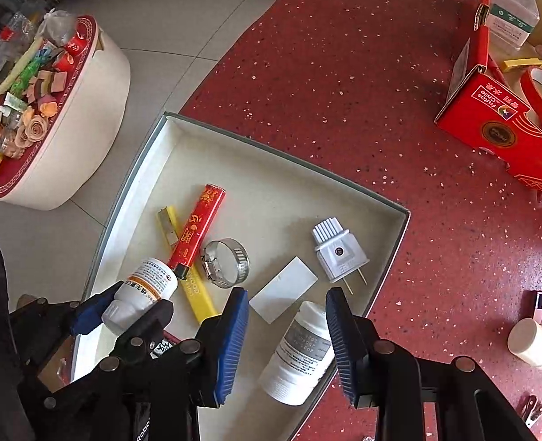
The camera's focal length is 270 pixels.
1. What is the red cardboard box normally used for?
Holding or packaging items
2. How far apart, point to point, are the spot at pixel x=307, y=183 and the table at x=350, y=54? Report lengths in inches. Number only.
5.8
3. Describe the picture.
A black and blue gripper reaches over a pale bin of small items, including white bottles and a red tube, on a speckled red surface.
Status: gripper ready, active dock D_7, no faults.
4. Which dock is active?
D_7
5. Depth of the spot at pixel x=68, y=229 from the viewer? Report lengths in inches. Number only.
37.0
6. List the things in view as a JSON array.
["robot gripper", "bin", "white bottles", "red tube", "yellow strip", "clear ring", "white block", "white plug-like item with metal prongs", "red cardboard box", "round container of small items", "speckled red surface", "tiled floor"]
